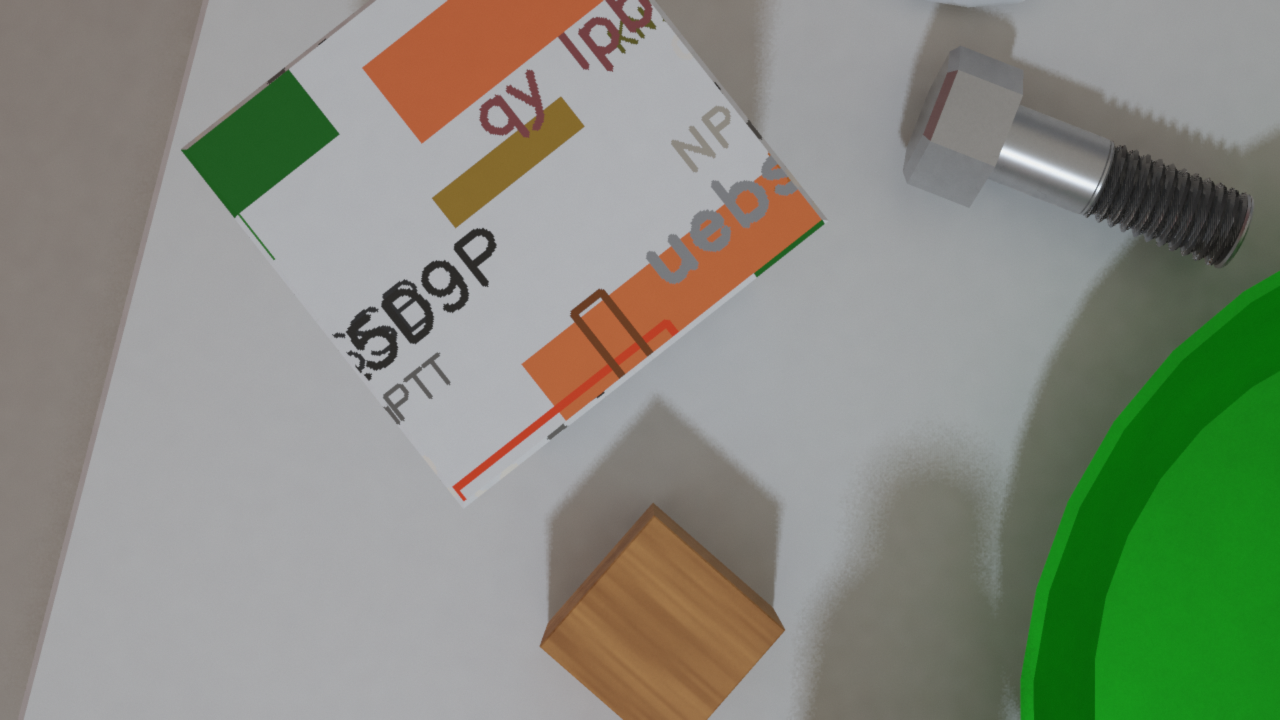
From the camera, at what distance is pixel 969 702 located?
18.33 inches

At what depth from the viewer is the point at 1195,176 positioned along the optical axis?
0.449 metres

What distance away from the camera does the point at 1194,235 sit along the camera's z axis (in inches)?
17.50

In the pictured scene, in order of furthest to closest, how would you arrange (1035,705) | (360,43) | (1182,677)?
1. (1182,677)
2. (1035,705)
3. (360,43)

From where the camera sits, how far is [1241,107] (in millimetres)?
466

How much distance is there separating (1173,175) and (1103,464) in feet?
0.246

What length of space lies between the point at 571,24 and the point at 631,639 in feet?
0.625

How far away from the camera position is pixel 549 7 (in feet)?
0.895

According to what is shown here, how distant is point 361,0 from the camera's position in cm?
46.6

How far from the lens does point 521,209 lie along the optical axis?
0.273 meters

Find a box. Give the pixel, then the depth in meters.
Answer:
(502,208), 0.273 meters

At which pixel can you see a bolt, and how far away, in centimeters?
(1061, 164), 44.1 centimeters

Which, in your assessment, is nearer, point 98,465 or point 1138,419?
point 1138,419

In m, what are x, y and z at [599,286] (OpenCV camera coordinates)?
(-0.006, -0.011, 0.273)

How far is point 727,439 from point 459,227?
203 mm

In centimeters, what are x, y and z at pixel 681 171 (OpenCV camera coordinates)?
(0.6, -2.8, 27.3)

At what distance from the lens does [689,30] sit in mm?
466

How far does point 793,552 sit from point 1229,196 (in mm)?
137

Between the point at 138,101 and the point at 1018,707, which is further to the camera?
the point at 138,101
